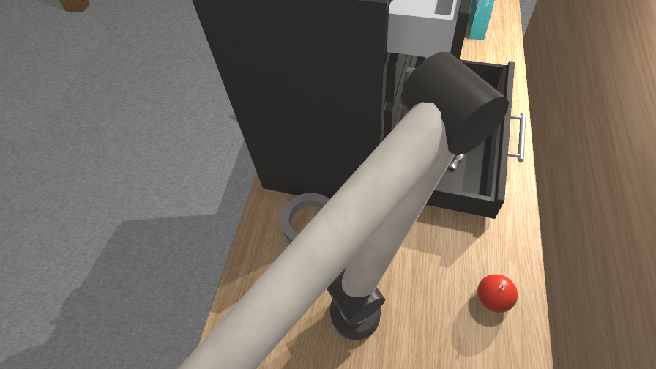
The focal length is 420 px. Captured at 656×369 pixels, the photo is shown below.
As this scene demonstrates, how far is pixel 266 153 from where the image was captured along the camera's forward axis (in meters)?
0.748

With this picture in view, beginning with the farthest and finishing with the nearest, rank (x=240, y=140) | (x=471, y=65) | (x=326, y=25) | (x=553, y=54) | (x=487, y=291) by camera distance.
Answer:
(x=240, y=140) → (x=553, y=54) → (x=471, y=65) → (x=487, y=291) → (x=326, y=25)

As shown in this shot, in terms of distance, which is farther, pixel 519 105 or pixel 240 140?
pixel 240 140

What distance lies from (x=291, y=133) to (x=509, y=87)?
0.472m

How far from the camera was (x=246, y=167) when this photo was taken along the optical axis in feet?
5.987

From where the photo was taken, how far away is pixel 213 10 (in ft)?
1.687

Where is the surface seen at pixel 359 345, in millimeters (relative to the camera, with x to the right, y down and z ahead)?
(51, 259, 679)

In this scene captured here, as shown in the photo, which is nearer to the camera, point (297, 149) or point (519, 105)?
point (297, 149)

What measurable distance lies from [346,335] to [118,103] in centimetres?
190.4

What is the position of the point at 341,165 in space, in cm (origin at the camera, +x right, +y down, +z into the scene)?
(2.3, -3.2, 71.4)

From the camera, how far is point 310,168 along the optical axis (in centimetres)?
74.9

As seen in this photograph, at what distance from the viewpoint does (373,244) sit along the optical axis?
49.4cm

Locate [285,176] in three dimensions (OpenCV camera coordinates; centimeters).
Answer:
(-8.1, -1.5, 79.7)

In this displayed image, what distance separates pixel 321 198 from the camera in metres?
0.808

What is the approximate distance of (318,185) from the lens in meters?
0.790

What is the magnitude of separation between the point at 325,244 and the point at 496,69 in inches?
29.17

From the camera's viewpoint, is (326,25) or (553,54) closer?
(326,25)

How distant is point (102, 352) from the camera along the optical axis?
4.711ft

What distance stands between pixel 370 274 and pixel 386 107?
0.244 m

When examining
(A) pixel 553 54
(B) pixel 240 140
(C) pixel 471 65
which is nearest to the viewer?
(C) pixel 471 65

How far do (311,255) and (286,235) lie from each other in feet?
1.454

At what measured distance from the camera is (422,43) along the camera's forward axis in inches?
19.76

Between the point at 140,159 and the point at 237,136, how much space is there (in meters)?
0.442
